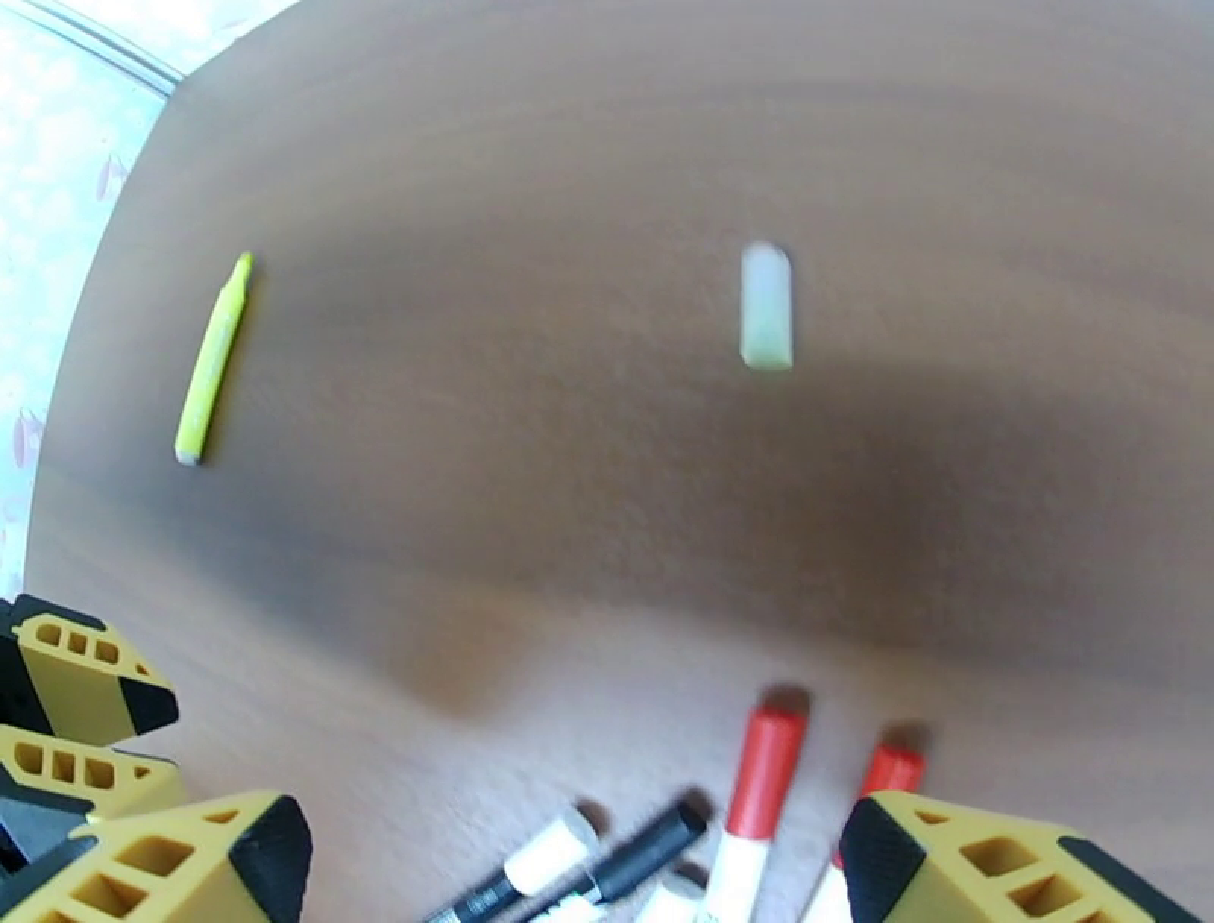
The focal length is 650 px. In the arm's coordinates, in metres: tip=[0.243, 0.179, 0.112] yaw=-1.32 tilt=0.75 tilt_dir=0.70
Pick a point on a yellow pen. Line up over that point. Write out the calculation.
Yellow pen: at (229, 305)
Where the gripper would land: (729, 725)
Offset right in the picture ≈ -0.255 m
Offset up in the picture ≈ 0.195 m
Picture right, in the arm's axes = (cos(yaw), sin(yaw)) = (cos(-1.32), sin(-1.32)) = (0.248, -0.969)
Picture up, in the arm's axes = (-sin(yaw), cos(yaw)) = (0.969, 0.248)
Move = offset right × picture right + offset up × picture up = -0.255 × (0.248, -0.969) + 0.195 × (0.969, 0.248) = (0.126, 0.295) m
Goal = tip + move = (0.243, 0.179) + (0.126, 0.295) = (0.369, 0.474) m
Length of the move = √(0.126² + 0.295²) = 0.321 m
Lined up already (within 0.02 m)? 0.321 ≥ 0.02, so no
